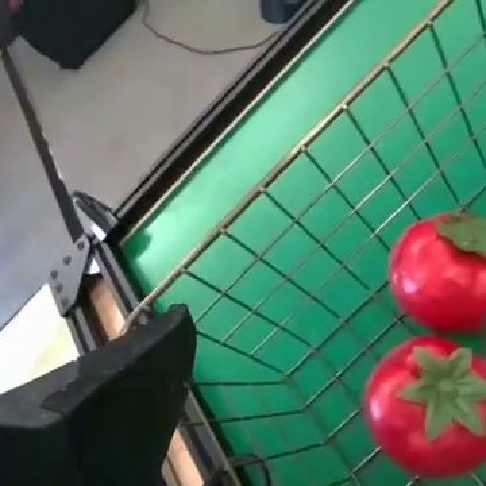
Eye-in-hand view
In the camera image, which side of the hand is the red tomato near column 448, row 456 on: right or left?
right

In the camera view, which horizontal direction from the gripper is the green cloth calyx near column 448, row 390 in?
right

